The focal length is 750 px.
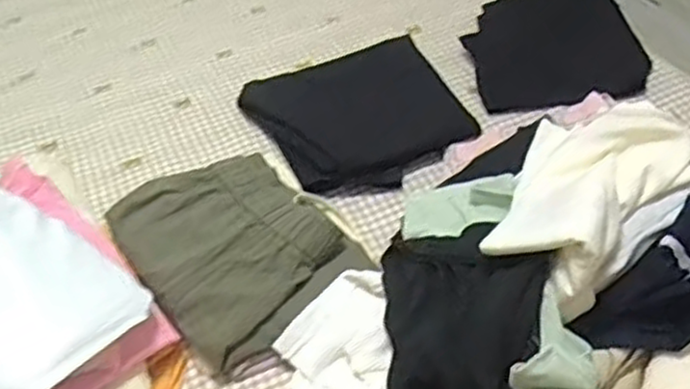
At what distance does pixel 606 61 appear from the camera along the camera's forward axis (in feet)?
3.58

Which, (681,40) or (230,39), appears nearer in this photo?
(230,39)

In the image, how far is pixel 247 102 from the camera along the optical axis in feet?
3.51

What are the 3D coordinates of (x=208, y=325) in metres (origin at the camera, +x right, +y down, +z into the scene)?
(-0.136, 0.131, 0.749)

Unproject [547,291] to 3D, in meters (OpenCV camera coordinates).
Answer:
(0.184, 0.088, 0.675)

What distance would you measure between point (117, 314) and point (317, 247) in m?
0.22

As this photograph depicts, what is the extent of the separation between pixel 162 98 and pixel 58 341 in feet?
1.84

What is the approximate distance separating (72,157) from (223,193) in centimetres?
28.6

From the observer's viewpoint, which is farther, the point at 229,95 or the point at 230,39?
the point at 230,39

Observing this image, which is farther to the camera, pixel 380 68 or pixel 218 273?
pixel 380 68

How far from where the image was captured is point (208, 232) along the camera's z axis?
0.86 meters

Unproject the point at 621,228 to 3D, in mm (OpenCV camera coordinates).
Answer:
(275, 34, 741)

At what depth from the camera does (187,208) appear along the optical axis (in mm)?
877

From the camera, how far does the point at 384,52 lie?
1.12m

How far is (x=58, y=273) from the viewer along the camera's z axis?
71.3 centimetres

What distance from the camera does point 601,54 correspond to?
43.27 inches

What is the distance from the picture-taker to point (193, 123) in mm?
1098

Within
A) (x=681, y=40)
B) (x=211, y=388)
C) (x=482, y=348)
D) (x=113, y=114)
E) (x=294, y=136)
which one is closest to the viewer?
(x=482, y=348)

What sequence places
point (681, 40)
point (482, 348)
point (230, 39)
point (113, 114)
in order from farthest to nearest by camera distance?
1. point (681, 40)
2. point (230, 39)
3. point (113, 114)
4. point (482, 348)

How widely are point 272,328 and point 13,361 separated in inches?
9.42

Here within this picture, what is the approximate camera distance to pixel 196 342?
2.481ft

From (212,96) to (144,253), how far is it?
36.6 cm

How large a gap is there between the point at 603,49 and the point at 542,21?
0.11m
